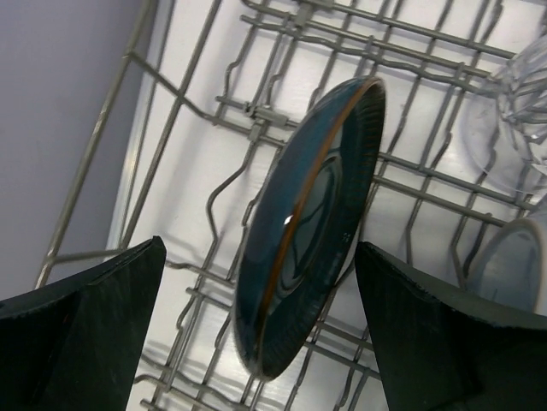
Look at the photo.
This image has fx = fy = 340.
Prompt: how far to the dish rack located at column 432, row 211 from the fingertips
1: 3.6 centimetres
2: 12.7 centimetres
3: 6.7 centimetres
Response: 2: 12.7 centimetres

